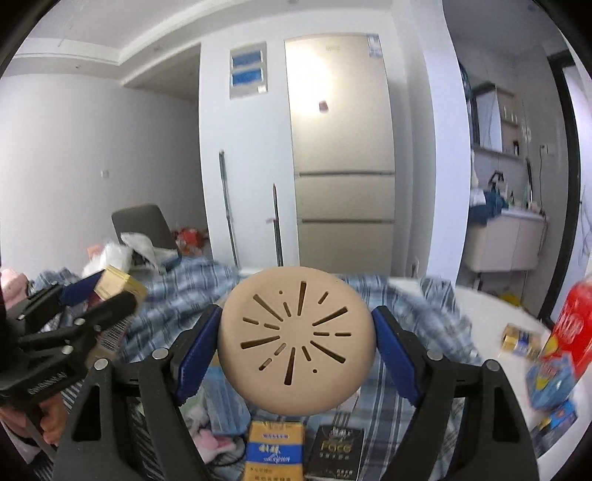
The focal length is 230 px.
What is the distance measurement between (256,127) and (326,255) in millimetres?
1125

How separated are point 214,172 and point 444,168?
66.47 inches

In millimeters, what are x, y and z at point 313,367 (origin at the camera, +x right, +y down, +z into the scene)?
(8, 52, 89)

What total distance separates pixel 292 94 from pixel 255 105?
2.182 ft

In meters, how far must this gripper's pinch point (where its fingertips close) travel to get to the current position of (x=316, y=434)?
0.163

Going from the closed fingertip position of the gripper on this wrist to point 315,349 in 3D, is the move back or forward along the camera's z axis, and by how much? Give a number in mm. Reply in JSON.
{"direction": "back", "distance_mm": 34}

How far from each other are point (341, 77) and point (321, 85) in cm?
11.9

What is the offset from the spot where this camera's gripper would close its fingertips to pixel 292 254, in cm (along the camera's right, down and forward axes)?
(-2.5, 2.1, 168.2)

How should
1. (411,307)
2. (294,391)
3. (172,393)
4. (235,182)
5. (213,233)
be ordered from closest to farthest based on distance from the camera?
1. (172,393)
2. (294,391)
3. (411,307)
4. (235,182)
5. (213,233)

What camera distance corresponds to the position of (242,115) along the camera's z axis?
1.551 metres

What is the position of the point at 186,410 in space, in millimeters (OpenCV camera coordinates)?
(-128, 193, 195)

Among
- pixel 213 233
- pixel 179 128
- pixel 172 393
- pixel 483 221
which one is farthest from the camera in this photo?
pixel 179 128

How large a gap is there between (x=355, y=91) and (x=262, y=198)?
1.073 m

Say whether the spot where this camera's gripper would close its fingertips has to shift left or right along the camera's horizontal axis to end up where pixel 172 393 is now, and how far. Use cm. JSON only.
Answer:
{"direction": "left", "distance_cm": 4.2}

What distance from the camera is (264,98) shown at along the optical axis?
1.469 metres

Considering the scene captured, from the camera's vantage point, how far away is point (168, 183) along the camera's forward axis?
2.771 meters

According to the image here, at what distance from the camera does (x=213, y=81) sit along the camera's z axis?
1482 mm

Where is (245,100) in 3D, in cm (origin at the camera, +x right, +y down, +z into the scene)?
(-39.2, -115.8, 150.2)

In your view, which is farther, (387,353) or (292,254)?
(292,254)

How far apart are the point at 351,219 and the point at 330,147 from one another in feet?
1.258

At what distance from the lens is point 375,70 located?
85.3 centimetres

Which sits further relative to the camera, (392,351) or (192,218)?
(192,218)

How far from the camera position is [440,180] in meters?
1.031

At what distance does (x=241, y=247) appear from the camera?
75.73 inches

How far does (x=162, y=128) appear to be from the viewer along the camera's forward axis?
2.486 metres

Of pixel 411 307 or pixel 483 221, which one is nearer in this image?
pixel 411 307

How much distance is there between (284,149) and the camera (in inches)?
62.20
